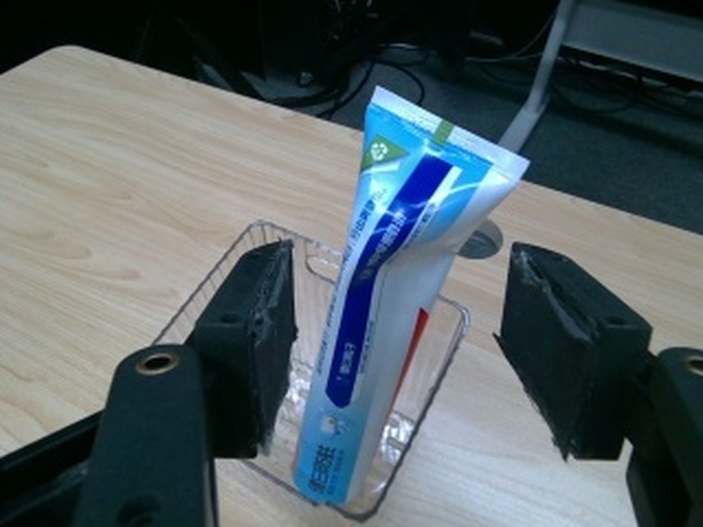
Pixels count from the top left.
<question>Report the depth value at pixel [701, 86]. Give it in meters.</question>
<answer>1.579 meters</answer>
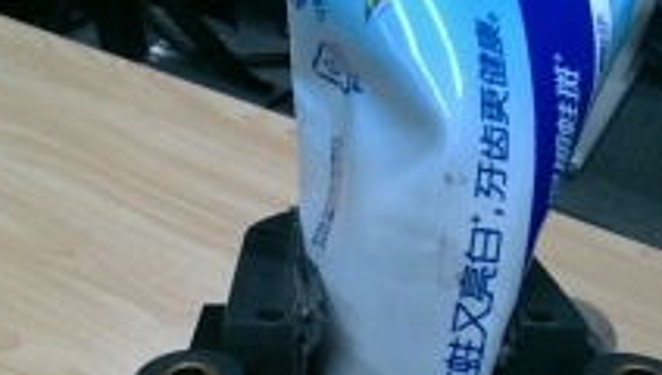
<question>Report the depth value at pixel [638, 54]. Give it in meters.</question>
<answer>1.580 meters</answer>
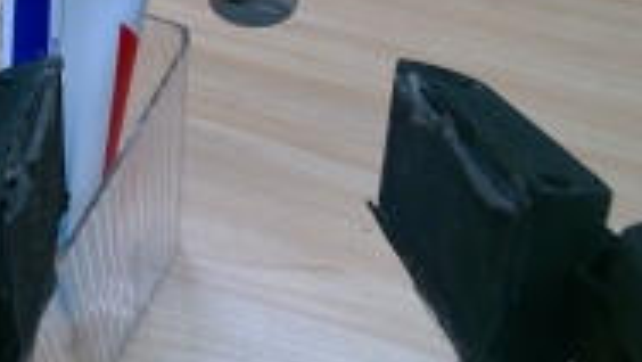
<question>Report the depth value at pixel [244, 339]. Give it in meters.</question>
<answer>0.293 meters</answer>
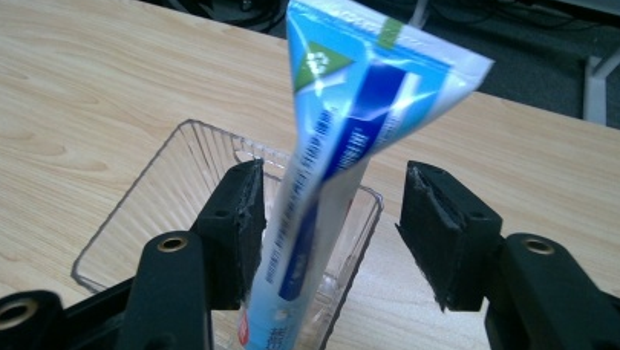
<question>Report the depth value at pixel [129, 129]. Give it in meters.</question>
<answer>0.321 meters</answer>
